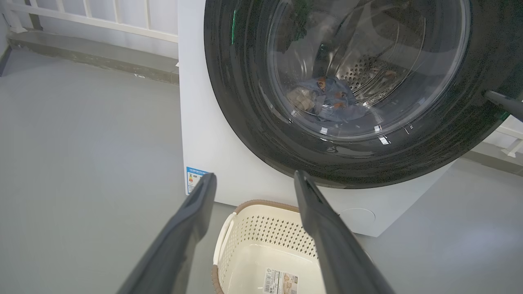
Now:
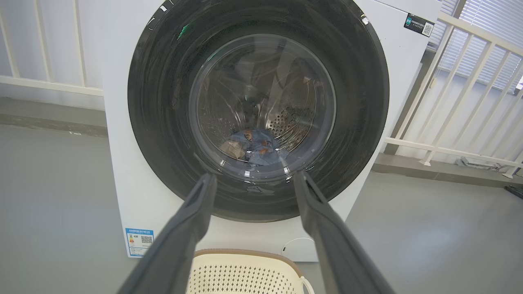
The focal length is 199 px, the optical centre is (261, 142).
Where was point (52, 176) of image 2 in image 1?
[121, 112]
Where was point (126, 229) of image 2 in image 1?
[187, 168]
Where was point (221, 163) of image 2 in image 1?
[293, 113]
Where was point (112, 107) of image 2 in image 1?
[185, 36]
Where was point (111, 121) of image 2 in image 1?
[183, 52]
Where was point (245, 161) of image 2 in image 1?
[314, 115]
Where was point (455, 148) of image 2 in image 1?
out of view
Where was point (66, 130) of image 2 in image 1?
[132, 72]
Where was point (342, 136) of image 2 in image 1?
[457, 97]
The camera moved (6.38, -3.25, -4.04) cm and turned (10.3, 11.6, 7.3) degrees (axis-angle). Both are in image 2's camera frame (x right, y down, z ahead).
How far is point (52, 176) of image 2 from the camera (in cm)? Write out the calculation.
Same point in image 1: (121, 112)
Lens distortion: too large to triangulate
Depth ≈ 72.8 cm
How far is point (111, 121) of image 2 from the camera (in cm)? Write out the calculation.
Same point in image 1: (183, 52)
Lens distortion: small
Without the rotation = (183, 52) rotated by (-10.3, -11.6, -7.3) degrees = (129, 98)
Disparity in y = 98 - 121 = -23 px
Pixels from centre = 98 - 142 = -44 px
Depth = (focal length * move down - pixels from centre * move ahead) / disparity = (199 * (-3.25) - (-44) * (-4.04)) / (-23) = (-646.75 - 177.76) / (-23) = -824.51 / (-23) = 35.8 cm
